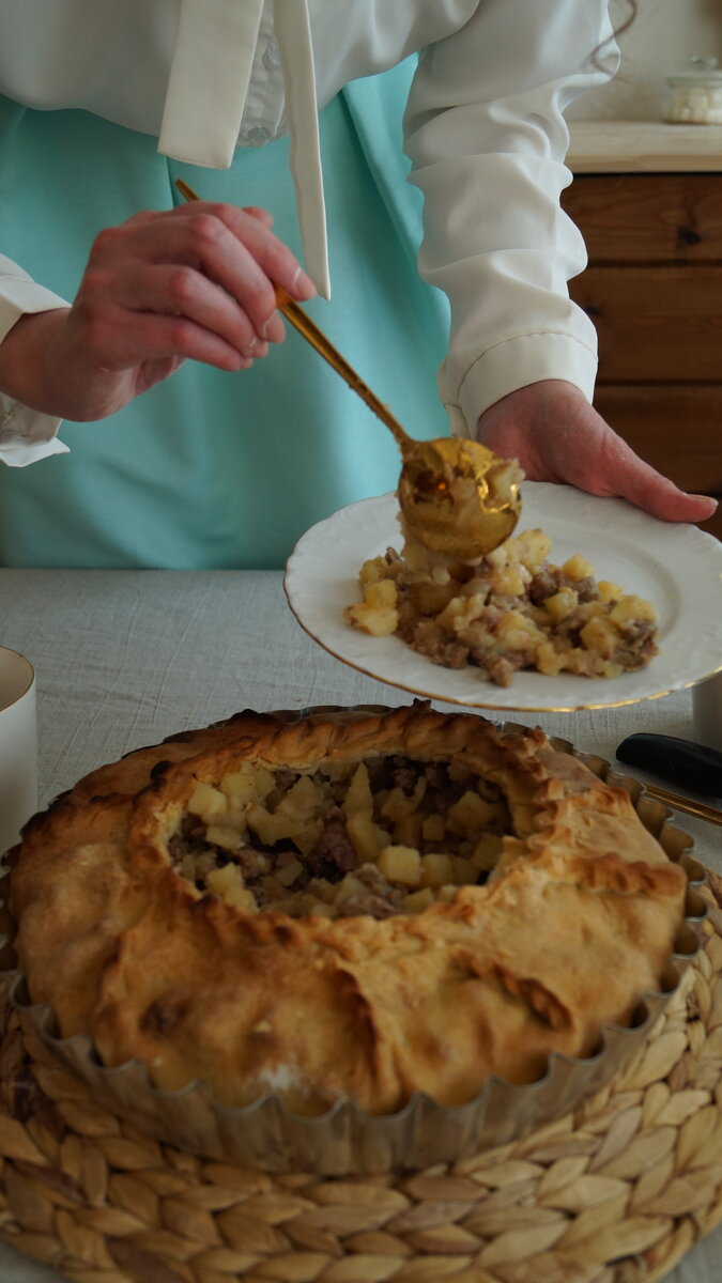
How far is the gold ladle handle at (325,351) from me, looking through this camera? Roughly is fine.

It's 82 cm away.

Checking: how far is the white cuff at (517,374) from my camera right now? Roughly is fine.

102 cm from the camera.

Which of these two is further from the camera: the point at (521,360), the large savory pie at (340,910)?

The point at (521,360), it's more distant.

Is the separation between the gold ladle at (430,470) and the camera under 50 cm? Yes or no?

no

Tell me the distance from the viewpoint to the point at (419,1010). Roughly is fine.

Its depth is about 69 cm.

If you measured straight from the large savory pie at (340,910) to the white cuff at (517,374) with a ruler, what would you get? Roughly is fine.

approx 40 cm

